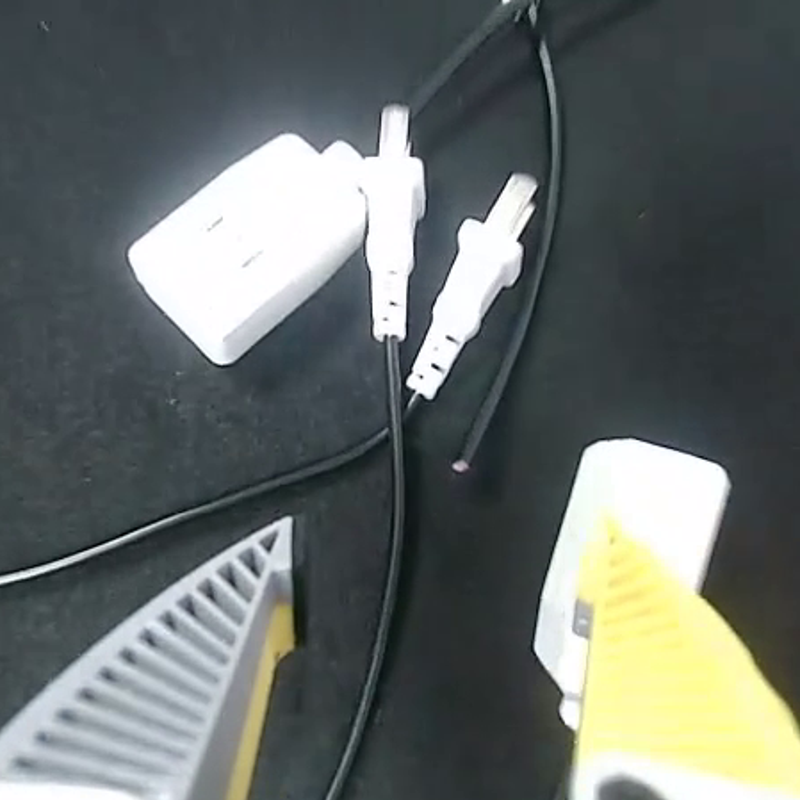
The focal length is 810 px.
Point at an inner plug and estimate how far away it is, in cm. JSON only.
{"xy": [391, 179], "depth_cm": 18.1}
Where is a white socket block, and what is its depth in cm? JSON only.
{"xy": [248, 243], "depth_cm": 17.7}
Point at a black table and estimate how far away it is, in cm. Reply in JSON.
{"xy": [11, 428], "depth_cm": 18.4}
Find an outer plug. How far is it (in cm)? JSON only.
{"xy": [481, 277], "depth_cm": 17.8}
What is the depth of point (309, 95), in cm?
20.9
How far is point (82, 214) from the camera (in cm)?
19.8
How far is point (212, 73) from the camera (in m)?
0.210
